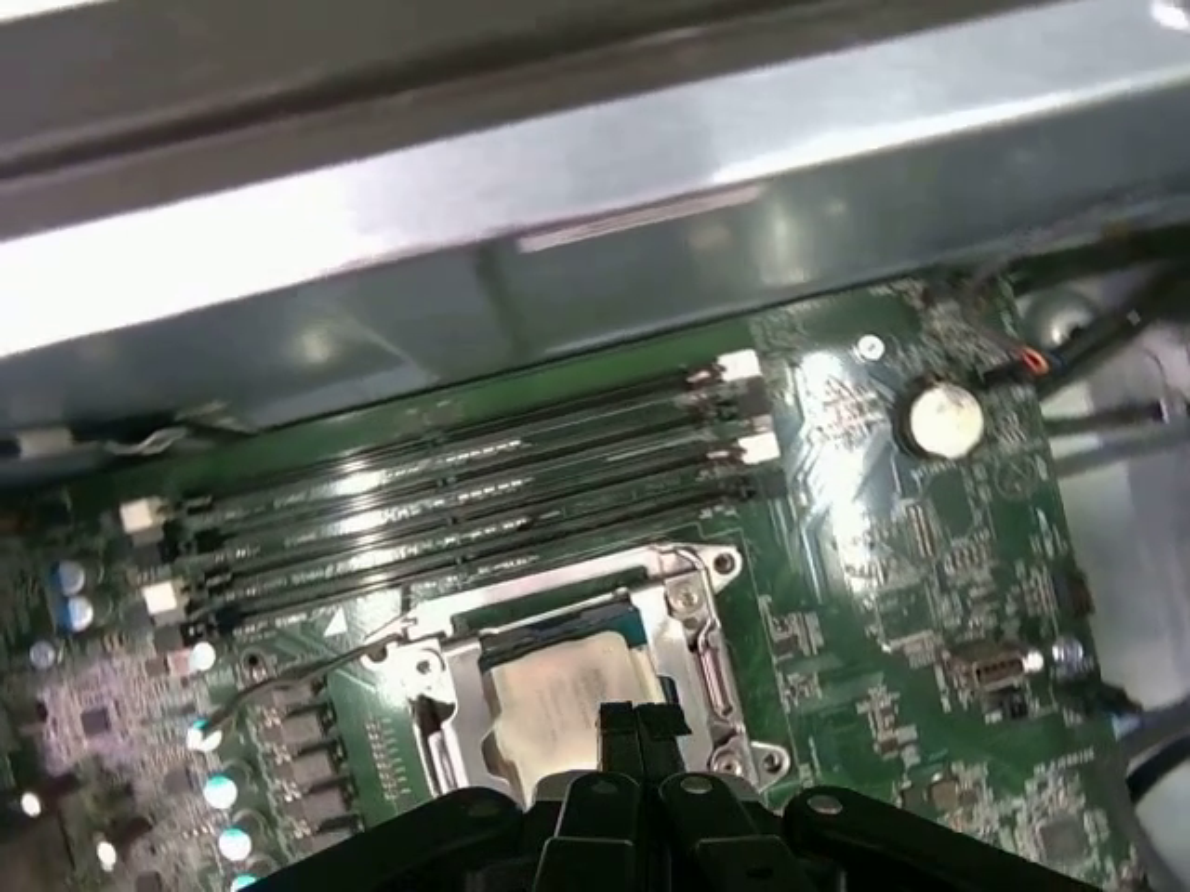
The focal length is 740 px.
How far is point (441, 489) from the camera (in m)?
0.19
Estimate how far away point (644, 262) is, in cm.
11.2
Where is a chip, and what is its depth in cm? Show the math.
Location: (549, 697)
Opposite edges: (496, 742), (642, 669)
Size in pixels = √((642 - 496)² + (742 - 669)²) = 163 px
Real size ≈ 4.1 cm
Distance = focal length · real size / size in pixels = 740 · 4.1 / 163 = 18.6 cm
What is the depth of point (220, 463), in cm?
18.9
